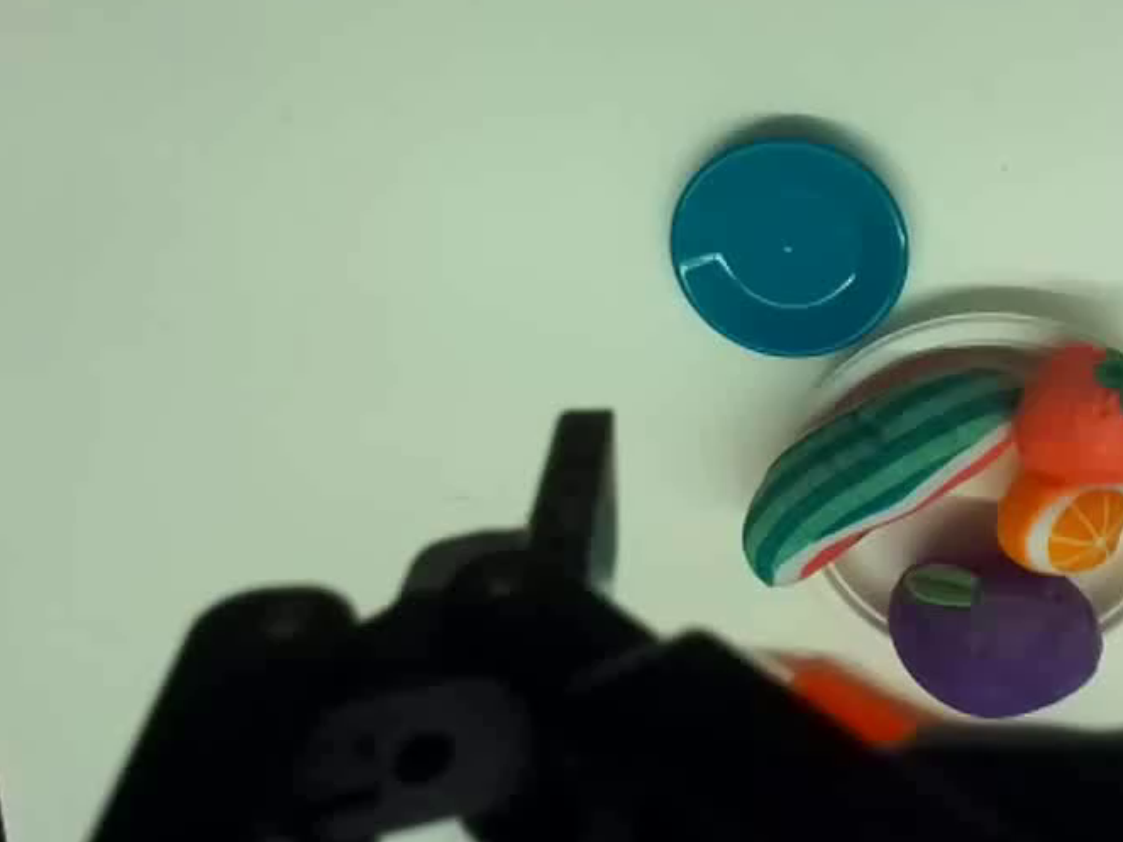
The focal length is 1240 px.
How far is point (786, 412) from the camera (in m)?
0.559
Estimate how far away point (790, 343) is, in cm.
53.7
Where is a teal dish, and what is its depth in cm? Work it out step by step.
Pixel: (790, 249)
Edge pixels: (669, 248), (908, 248)
Size in pixels = 908 - 669 = 239 px
Actual size ≈ 10.1 cm
Distance from the camera = focal length · actual size / size in pixels = 1240 · 10.1 / 239 = 52.4 cm
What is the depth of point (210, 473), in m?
0.622
